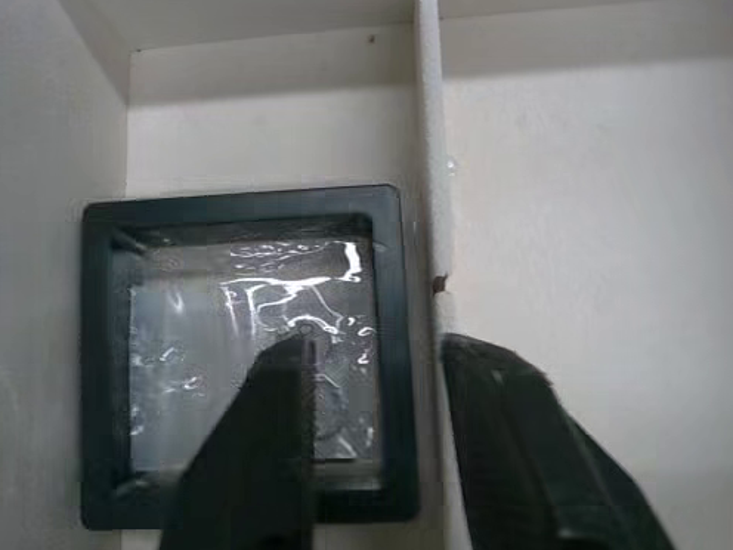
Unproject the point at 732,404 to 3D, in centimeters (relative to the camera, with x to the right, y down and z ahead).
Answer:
(7.8, 2.8, 12.9)

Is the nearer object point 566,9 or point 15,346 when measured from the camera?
point 15,346

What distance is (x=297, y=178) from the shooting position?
0.463ft

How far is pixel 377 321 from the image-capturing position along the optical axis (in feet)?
0.382

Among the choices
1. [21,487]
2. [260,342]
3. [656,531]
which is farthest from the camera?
[260,342]

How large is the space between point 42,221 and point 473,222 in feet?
0.300

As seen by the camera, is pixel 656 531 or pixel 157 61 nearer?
pixel 656 531

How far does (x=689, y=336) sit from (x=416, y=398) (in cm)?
6.1

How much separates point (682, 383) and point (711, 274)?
0.025 meters

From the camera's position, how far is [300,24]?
13.9cm

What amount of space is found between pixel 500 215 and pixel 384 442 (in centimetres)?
5.9

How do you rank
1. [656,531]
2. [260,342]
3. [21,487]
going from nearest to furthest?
[656,531]
[21,487]
[260,342]

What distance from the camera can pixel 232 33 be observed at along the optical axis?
141mm

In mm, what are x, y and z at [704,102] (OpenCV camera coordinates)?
(78, -40, 141)

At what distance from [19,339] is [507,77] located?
0.120 metres

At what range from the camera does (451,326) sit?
0.367 ft

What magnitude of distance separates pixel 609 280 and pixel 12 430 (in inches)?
4.85

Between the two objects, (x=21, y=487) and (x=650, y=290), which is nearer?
(x=21, y=487)

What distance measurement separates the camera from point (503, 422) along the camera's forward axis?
0.072 metres

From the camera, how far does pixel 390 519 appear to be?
0.353 feet

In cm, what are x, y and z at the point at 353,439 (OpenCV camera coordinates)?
(-0.3, 3.3, 11.7)

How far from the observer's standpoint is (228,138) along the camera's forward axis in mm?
145

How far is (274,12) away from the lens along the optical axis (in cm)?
13.4
